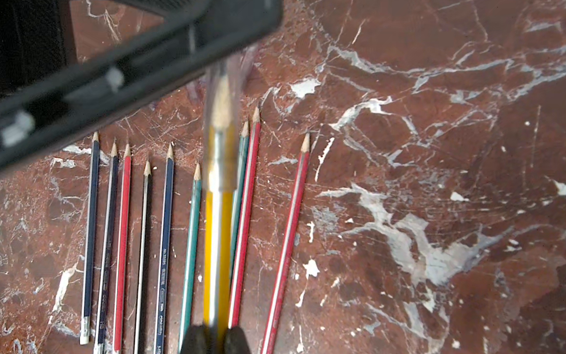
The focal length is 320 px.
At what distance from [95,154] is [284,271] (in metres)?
0.21

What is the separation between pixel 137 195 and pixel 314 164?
15.4cm

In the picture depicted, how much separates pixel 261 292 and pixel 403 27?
0.20 metres

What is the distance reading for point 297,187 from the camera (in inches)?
9.27

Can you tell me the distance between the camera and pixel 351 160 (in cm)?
23.9

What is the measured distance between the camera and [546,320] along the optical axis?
0.20m

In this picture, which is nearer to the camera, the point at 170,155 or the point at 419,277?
the point at 419,277

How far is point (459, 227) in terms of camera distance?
8.58 inches

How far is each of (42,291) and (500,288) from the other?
348 mm

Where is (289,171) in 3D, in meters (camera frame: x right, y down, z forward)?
(0.002, -0.004, 0.247)

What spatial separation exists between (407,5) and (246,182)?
167 millimetres

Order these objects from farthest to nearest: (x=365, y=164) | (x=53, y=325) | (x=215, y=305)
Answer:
(x=53, y=325) > (x=365, y=164) > (x=215, y=305)

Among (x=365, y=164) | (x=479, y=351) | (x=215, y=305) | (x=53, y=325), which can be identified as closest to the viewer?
(x=215, y=305)

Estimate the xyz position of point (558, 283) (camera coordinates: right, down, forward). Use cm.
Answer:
(13.5, 4.9, 20.4)

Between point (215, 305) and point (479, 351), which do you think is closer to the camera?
point (215, 305)

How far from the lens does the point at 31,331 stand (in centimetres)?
26.7

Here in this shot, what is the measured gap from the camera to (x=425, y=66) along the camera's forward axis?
0.24m

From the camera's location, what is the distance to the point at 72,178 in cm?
29.4

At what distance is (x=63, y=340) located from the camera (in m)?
0.26

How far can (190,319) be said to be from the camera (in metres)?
0.24

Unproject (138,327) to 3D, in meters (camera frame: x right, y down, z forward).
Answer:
(-0.112, 0.107, 0.238)

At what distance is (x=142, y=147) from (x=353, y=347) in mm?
218

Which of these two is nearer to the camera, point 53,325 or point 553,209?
point 553,209
